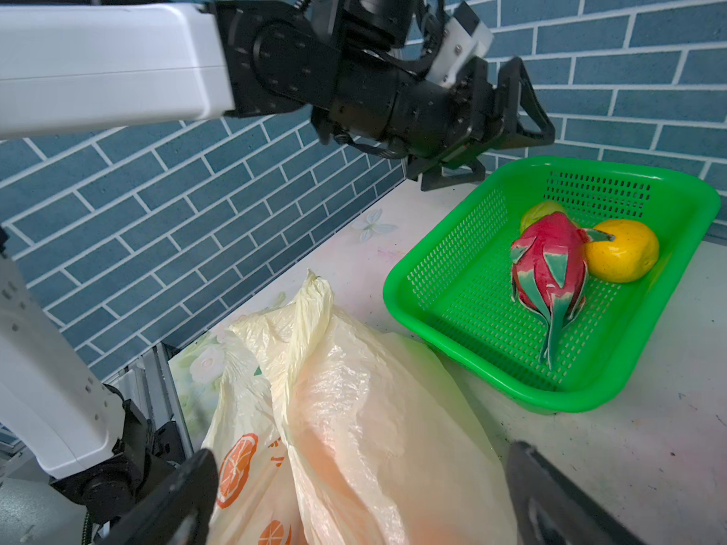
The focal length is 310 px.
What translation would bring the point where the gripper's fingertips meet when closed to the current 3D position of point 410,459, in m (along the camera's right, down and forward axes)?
(0.036, 0.071, 0.123)

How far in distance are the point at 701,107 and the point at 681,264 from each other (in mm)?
236

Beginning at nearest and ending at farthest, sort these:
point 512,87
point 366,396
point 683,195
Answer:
point 366,396, point 512,87, point 683,195

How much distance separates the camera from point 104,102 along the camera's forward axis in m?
0.166

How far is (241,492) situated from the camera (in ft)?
0.876

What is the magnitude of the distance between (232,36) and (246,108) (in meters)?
0.034

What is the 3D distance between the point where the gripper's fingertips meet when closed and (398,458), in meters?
0.140

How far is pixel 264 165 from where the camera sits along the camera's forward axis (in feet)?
2.087

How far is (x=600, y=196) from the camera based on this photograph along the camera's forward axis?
1.564 ft

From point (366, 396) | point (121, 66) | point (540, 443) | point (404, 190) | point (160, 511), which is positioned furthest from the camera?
point (404, 190)

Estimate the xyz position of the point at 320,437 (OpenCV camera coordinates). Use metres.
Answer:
(-0.031, 0.112, 0.217)

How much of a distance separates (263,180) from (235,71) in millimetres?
487

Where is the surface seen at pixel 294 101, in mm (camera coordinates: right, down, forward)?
(-46, -106, 207)

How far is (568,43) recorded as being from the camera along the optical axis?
47.5cm

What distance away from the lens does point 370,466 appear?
200 mm

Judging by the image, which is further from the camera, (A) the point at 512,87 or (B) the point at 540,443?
(B) the point at 540,443

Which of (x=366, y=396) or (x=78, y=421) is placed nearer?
(x=366, y=396)

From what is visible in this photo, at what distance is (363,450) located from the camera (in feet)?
0.676

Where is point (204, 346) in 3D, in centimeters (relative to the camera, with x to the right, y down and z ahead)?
(-30.9, 13.6, 58.6)

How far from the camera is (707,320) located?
0.370 m

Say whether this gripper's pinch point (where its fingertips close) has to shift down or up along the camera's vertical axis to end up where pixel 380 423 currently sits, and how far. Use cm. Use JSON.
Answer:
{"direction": "down", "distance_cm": 5.0}

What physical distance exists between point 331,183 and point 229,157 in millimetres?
244

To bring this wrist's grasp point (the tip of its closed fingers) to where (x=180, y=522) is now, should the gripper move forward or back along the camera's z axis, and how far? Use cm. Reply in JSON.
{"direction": "back", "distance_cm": 2.1}

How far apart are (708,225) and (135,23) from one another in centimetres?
52.9

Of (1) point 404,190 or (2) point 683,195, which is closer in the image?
(2) point 683,195

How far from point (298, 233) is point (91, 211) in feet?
1.243

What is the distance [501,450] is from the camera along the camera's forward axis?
0.330 m
